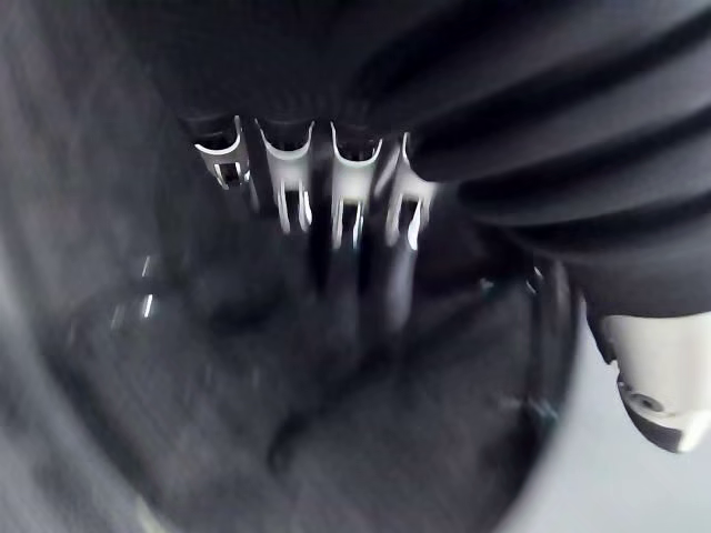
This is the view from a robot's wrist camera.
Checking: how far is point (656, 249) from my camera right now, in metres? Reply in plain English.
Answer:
Point (656, 249) is at a depth of 0.081 m.
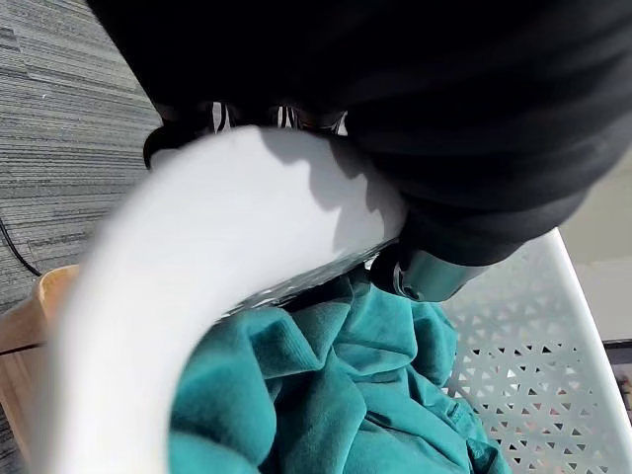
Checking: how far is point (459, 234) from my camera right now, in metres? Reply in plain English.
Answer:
Point (459, 234) is at a depth of 0.068 m.
